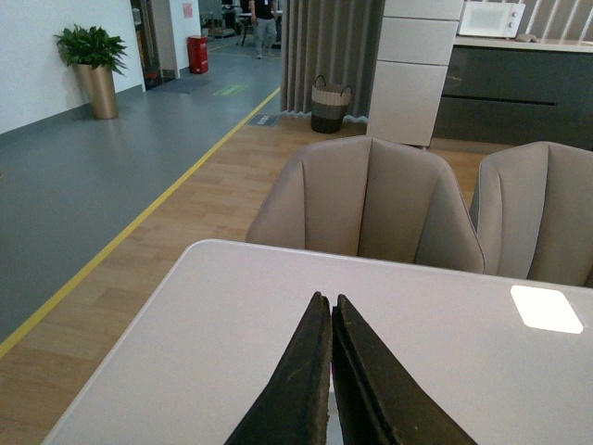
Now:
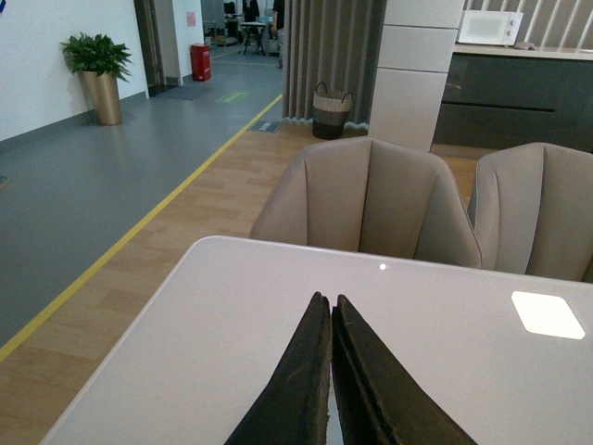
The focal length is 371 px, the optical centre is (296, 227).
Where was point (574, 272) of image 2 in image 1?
[576, 276]
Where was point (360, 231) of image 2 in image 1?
[359, 233]
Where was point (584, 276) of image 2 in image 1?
[586, 281]
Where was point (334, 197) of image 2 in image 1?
[333, 199]
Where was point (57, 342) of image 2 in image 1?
[53, 342]
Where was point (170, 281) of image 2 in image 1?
[163, 288]
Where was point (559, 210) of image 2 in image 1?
[563, 212]
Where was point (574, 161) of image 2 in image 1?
[580, 161]
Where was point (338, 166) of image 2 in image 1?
[337, 167]
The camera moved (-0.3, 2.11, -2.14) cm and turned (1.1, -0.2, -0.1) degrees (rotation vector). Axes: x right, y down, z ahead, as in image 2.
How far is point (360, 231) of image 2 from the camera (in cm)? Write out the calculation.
Same point in image 1: (359, 233)
Lens distortion: small
Without the rotation = (359, 233) rotated by (-1.1, 0.2, 0.1) degrees = (360, 240)
Disparity in y = 240 − 231 = 9 px, too small to triangulate
Estimated depth ≈ 85.2 cm
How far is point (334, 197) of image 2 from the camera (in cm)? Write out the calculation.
Same point in image 1: (333, 199)
Lens distortion: small
Without the rotation = (333, 199) rotated by (-1.1, 0.2, 0.1) degrees = (334, 206)
Disparity in y = 206 − 197 = 9 px, too small to triangulate
Estimated depth ≈ 82.4 cm
